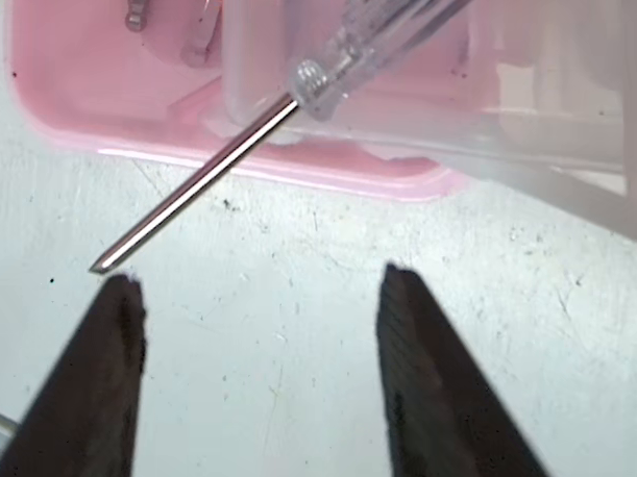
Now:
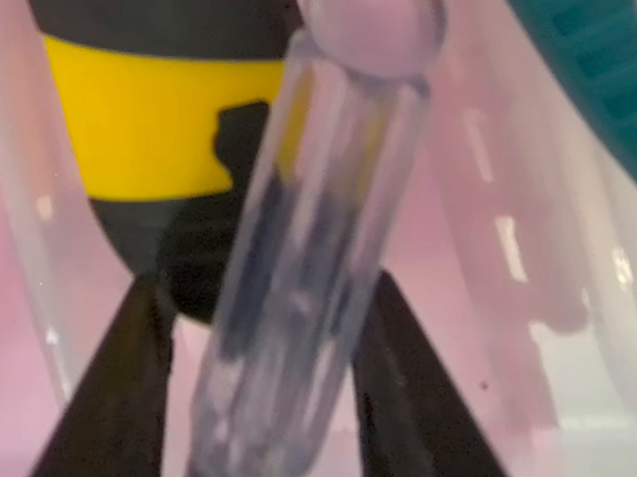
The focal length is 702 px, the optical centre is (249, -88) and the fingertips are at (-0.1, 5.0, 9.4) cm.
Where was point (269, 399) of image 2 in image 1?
[380, 22]
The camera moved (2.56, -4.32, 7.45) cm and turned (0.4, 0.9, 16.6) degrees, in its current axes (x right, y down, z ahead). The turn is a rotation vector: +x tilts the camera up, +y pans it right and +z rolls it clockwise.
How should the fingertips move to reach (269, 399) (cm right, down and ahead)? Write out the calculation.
Same point in image 1: (380, 22)
Lens distortion: small
With the camera's turn undone = (380, 22) rotated by (-0.4, -0.9, -16.6) degrees = (395, -14)
Disparity in y = -14 - 399 = -413 px
Pixels from centre = -14 - (-88) = 74 px
Depth = (focal length * move down - pixels from centre * move ahead) / disparity = (702 * (-4.32) - 74 * 7.45) / (-413) = (-3032.64 - 551.3) / (-413) = -3583.94 / (-413) = 8.7 cm
Right of the camera ~ 0.3 cm
Down from the camera ~ 5.6 cm
From the fingertips = (right, down, depth) - fingertips = (0.3, 5.6, 8.7) - (-0.1, 5.0, 9.4) = (0.4, 0.6, -0.7) cm
Would the fingertips close on that exact spot? yes
